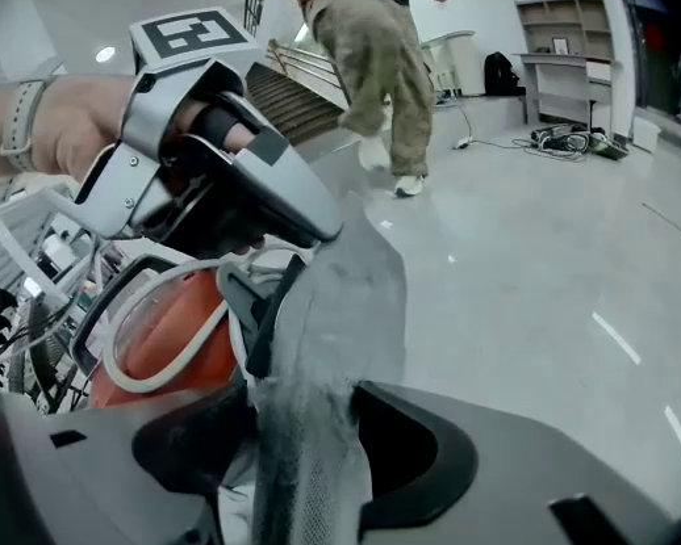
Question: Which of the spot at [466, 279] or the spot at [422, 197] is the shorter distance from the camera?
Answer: the spot at [466, 279]

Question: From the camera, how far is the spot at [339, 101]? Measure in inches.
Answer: 103.4 in

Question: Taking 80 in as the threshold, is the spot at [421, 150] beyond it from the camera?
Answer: no

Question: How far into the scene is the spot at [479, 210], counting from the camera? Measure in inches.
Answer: 29.4 in

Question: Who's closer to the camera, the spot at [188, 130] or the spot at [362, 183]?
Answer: the spot at [188, 130]

